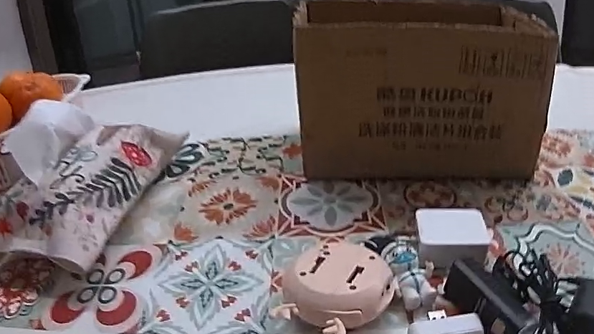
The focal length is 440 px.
Is a small cleared corner of the counter enough for the cardboard box near (408, 87) if it's enough for the beige toy near (337, 285)?
a: yes b: no
-> b
If only a small saucer is free to put one down on, which would fit on it more easily, the beige toy near (337, 285) or the cardboard box near (408, 87)?
a: the cardboard box b: the beige toy
-> b
Suppose the image is mirrored so that its top and bottom trade places. Is the cardboard box near (408, 87) then on the right or left side?
a: right b: left
-> a
